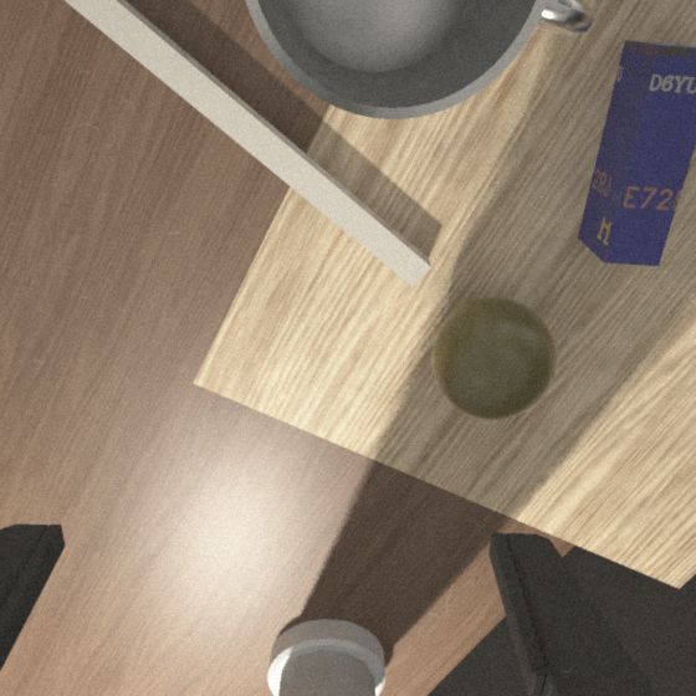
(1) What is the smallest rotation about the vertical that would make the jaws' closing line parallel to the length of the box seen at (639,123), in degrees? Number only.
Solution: 88
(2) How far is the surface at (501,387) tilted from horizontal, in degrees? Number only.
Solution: 7
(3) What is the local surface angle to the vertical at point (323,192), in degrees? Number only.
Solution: 90
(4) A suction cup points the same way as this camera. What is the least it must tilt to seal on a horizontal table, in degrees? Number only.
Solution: 28
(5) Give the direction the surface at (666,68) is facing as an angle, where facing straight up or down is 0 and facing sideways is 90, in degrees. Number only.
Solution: 0
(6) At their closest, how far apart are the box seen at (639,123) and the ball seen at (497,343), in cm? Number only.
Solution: 4.2
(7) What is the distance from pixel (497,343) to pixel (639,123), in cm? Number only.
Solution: 11.9
